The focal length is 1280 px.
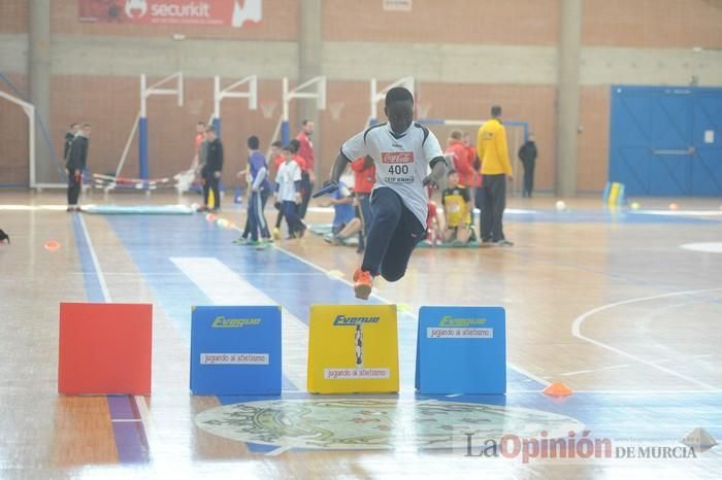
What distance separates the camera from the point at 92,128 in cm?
4131

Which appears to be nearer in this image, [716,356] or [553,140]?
[716,356]

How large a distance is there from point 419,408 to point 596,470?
1838 mm

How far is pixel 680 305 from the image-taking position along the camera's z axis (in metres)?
14.8

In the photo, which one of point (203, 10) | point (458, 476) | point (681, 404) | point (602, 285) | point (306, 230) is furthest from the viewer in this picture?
point (203, 10)

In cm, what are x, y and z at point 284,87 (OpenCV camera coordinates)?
(-222, -443, 3706)

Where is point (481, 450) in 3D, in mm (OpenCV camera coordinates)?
(698, 1225, 7445)

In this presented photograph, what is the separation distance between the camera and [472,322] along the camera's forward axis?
918 centimetres

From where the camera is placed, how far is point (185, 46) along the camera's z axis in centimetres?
4184

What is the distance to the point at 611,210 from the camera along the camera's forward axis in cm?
3597

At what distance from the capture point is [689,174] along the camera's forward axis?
4575 centimetres

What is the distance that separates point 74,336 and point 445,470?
3154 mm

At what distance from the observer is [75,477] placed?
6633 mm

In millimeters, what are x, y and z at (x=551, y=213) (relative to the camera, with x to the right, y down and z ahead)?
(4984, -689, 33562)

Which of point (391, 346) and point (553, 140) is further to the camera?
point (553, 140)

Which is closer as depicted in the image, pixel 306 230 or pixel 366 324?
pixel 366 324

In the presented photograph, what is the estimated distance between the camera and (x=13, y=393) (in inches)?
350

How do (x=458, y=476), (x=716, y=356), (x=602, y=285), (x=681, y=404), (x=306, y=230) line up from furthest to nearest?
1. (x=306, y=230)
2. (x=602, y=285)
3. (x=716, y=356)
4. (x=681, y=404)
5. (x=458, y=476)

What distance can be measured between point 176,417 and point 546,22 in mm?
38004

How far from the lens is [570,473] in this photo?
274 inches

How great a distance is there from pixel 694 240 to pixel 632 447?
18187mm

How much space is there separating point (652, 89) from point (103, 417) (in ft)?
130

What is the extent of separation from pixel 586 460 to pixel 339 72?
119 feet
